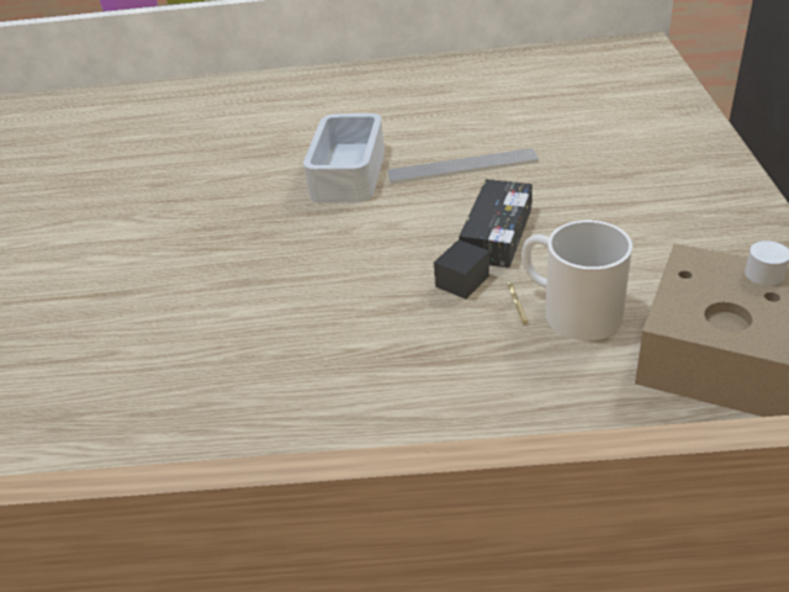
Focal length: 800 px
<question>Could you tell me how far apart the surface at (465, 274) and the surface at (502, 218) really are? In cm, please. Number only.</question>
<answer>11</answer>
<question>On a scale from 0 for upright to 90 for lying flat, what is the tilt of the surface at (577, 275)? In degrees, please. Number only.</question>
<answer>0</answer>
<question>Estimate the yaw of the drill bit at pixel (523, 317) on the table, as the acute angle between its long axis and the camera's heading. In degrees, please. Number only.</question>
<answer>3</answer>
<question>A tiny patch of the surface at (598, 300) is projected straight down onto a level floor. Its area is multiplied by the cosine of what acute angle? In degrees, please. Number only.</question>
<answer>90</answer>
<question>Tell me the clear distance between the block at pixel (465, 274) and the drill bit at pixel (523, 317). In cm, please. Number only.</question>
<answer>3</answer>
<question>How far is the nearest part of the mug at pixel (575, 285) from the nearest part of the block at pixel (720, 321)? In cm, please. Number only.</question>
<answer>3</answer>
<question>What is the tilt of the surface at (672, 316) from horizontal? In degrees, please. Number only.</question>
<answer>0</answer>
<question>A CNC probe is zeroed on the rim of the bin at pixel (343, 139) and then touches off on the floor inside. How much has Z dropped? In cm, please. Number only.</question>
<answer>4</answer>
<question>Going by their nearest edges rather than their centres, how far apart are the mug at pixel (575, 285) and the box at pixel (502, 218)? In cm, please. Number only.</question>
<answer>4</answer>
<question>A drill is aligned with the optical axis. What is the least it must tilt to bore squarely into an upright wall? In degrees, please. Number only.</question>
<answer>40</answer>
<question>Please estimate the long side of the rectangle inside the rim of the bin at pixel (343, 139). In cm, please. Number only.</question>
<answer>13</answer>
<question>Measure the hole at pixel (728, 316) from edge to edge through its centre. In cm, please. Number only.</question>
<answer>4</answer>
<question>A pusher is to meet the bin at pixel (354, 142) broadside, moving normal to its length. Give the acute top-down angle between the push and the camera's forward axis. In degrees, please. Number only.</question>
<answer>83</answer>
